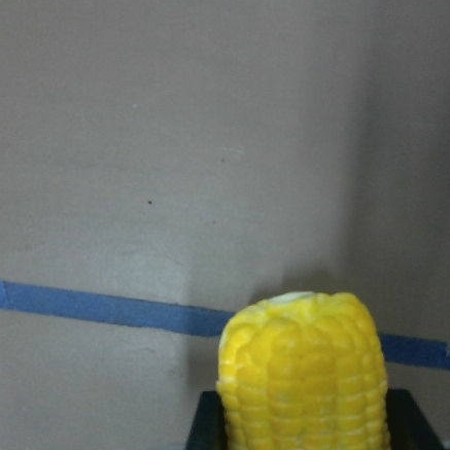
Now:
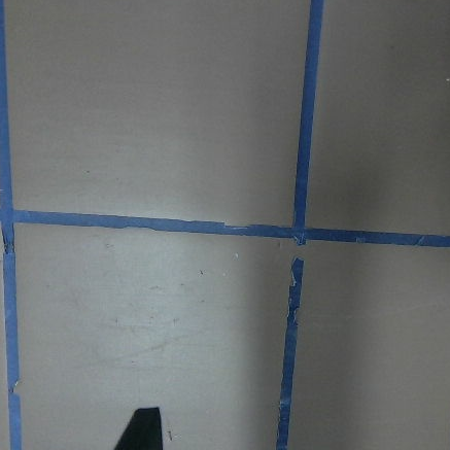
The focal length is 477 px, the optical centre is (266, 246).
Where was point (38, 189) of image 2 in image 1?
[33, 235]
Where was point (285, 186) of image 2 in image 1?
out of view
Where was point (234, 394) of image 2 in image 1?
out of view
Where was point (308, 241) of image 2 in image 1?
out of view
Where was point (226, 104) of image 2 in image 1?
out of view
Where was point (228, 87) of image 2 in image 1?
out of view
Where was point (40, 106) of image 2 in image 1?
[62, 47]
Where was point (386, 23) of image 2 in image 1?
out of view
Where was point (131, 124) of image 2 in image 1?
[262, 101]
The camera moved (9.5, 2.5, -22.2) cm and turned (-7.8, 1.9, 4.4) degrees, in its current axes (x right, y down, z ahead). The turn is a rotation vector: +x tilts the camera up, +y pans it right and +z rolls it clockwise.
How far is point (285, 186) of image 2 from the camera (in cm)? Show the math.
In image 1: out of view, so can't triangulate
Depth by eye: about 39.2 cm
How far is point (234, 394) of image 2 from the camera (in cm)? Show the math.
In image 1: out of view, so can't triangulate
Depth by eye: about 42.9 cm
